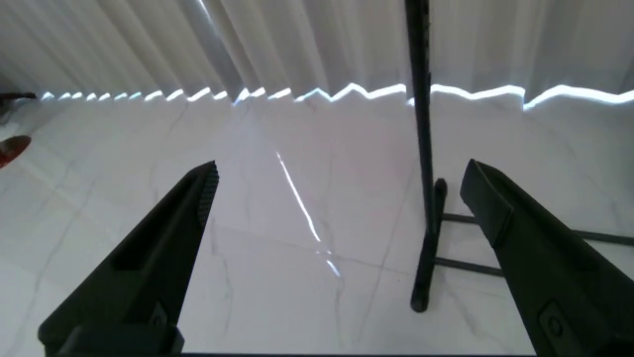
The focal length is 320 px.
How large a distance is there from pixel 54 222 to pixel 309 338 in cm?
129.2

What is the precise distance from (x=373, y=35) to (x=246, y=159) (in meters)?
0.689

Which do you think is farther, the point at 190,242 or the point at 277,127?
the point at 277,127

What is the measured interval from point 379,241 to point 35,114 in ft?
8.614

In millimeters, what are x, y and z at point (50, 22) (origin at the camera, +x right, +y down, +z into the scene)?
(-1443, -862, 1740)

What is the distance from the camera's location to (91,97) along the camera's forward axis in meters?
2.176

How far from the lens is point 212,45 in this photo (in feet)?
4.834

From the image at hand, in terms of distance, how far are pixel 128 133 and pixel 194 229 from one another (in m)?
1.825

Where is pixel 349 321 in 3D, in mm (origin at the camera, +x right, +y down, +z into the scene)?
(85, 349, 792)

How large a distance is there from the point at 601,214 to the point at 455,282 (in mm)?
414

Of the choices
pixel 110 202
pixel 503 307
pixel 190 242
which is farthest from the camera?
pixel 110 202

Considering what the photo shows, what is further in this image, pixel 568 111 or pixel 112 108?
pixel 112 108

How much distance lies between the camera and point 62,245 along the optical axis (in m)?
1.285

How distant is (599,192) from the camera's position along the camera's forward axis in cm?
84.1

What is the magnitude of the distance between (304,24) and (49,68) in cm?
191.3

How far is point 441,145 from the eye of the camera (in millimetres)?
1098

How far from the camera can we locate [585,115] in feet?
3.285

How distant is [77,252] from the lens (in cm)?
123.5

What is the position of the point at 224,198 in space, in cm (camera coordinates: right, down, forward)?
(-33.4, 7.0, 119.7)

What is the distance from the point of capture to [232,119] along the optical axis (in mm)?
1532

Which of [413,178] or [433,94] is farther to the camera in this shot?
[433,94]

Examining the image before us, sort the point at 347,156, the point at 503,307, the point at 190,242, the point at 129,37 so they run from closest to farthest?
1. the point at 190,242
2. the point at 503,307
3. the point at 347,156
4. the point at 129,37

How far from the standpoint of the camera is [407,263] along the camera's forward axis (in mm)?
848
